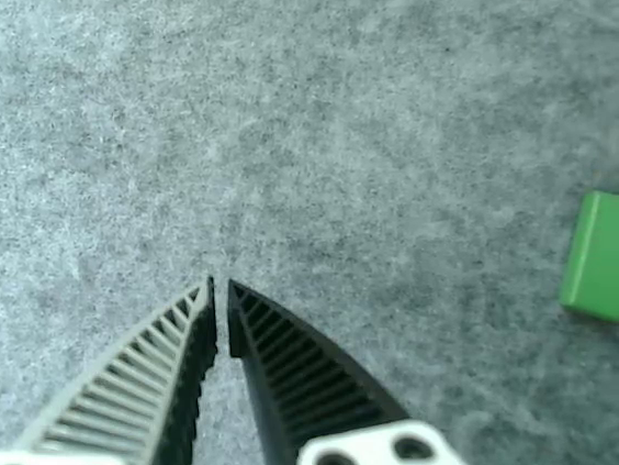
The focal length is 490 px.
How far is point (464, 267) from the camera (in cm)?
14.5
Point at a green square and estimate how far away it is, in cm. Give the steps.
Position in the image: (594, 255)
Edges: (589, 194), (589, 314)
Size in the image = 314 - 194 = 120 px
Actual size ≈ 3.4 cm
Distance = focal length · actual size / size in the image = 490 · 3.4 / 120 = 13.9 cm
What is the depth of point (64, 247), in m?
0.164
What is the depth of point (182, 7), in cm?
17.0
